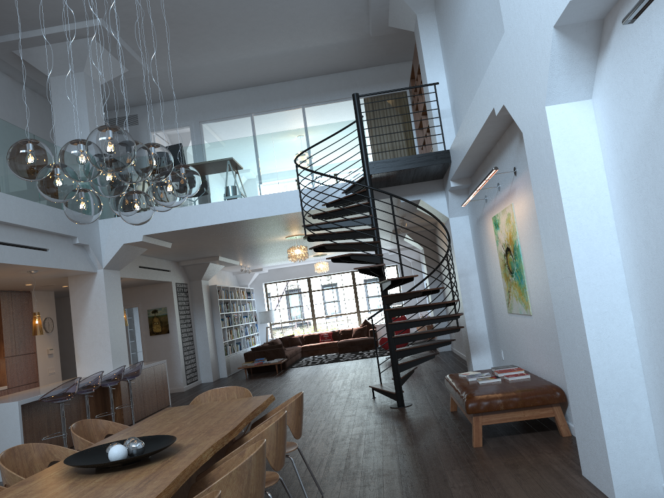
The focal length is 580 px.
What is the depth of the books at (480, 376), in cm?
621.3
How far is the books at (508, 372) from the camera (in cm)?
623.1
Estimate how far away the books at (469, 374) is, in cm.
653.3
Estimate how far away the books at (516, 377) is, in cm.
590.1
